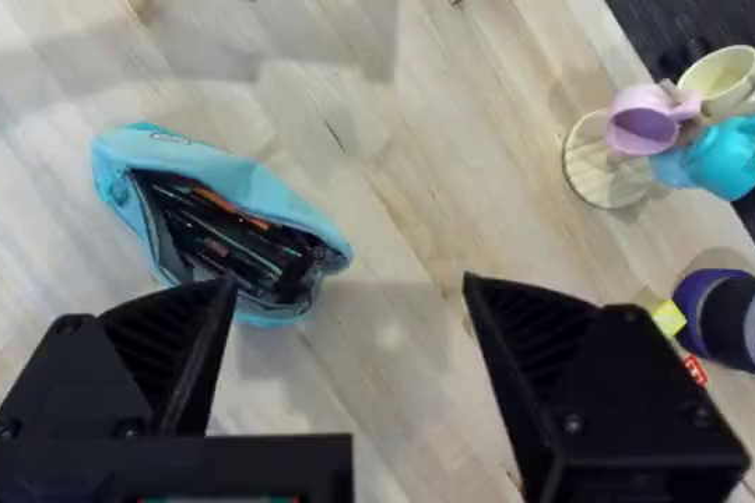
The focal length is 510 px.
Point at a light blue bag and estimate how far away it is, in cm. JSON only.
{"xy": [216, 238], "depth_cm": 43.5}
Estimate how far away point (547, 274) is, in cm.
51.2
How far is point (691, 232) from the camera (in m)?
0.535
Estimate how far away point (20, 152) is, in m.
0.448
